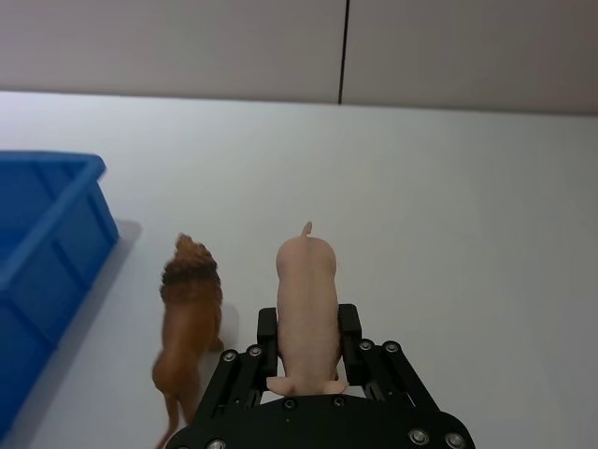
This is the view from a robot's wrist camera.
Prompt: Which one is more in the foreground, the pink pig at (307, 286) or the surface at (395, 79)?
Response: the pink pig at (307, 286)

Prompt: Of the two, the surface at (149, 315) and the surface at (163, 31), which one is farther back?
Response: the surface at (163, 31)

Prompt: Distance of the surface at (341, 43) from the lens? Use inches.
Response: 17.5 inches

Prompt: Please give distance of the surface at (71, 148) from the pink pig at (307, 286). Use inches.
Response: 14.7 inches

